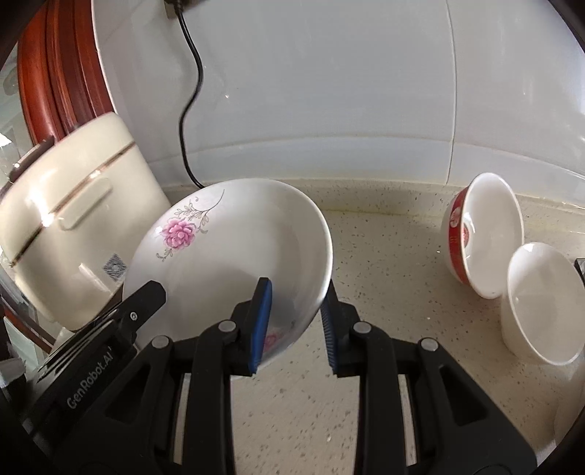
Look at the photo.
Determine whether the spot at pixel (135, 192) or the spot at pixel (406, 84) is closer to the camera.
The spot at pixel (406, 84)
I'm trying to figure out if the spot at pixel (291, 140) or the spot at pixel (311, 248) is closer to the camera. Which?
The spot at pixel (311, 248)
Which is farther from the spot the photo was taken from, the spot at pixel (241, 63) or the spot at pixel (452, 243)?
The spot at pixel (241, 63)
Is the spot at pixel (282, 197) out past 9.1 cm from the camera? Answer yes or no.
Yes
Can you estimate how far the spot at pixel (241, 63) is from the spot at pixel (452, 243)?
27.4 cm
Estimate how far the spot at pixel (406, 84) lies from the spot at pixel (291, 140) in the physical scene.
14.6 cm
